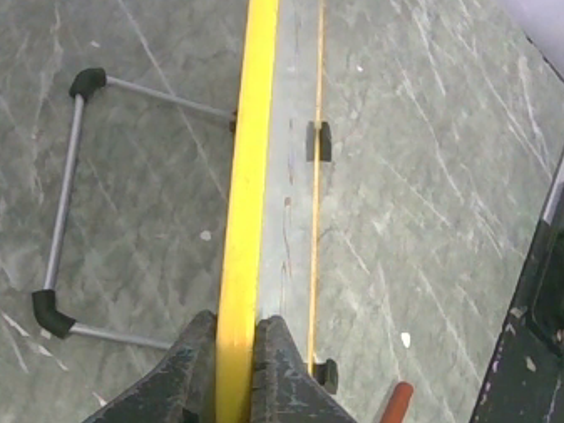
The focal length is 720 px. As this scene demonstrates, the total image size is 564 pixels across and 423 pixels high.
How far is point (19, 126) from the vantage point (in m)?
0.375

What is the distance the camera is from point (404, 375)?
473 millimetres

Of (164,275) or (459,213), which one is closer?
(164,275)

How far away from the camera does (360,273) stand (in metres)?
0.485

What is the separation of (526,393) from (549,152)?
0.877 ft

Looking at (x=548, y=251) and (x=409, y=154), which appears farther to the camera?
(x=548, y=251)

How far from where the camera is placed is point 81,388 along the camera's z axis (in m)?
0.340

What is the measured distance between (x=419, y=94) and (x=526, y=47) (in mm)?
218

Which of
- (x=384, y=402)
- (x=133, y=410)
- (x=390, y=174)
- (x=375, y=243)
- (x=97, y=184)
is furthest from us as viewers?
(x=390, y=174)

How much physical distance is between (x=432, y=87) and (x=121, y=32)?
291mm

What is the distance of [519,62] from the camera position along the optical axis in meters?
0.736

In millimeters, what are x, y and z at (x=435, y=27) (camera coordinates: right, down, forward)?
(140, -166, 665)

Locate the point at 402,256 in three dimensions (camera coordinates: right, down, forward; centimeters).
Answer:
(8.6, 3.3, 51.8)

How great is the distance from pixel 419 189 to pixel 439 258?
0.056 meters

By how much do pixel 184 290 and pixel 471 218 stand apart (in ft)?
0.927

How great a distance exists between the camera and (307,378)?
104mm

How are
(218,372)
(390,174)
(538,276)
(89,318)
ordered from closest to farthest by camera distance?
(218,372)
(89,318)
(390,174)
(538,276)

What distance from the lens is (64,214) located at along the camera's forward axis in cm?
36.9

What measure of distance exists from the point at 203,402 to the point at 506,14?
743 millimetres

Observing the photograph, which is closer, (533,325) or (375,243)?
(375,243)

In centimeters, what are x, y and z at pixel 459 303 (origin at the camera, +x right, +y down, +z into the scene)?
(13.1, 6.9, 53.4)

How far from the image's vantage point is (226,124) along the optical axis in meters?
0.462

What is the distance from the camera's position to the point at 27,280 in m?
0.346
